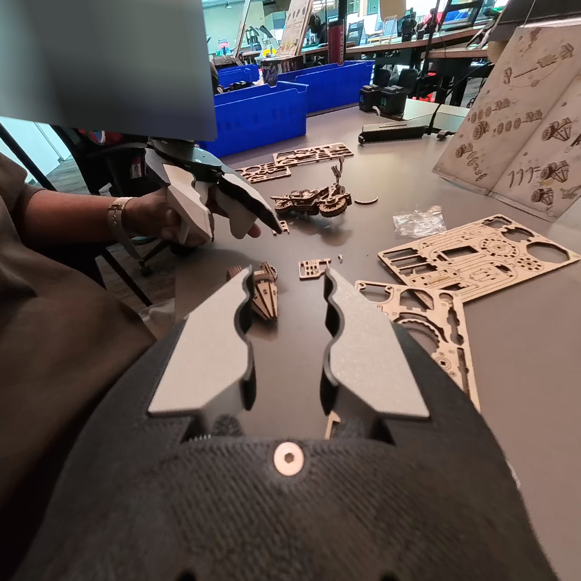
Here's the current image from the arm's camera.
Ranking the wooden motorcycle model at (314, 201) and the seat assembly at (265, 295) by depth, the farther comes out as the wooden motorcycle model.
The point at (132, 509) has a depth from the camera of 43 mm.
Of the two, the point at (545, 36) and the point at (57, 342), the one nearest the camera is the point at (57, 342).
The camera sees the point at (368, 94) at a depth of 711 mm.
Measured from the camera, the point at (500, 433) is 148 mm away.
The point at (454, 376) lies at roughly 169 mm from the camera.
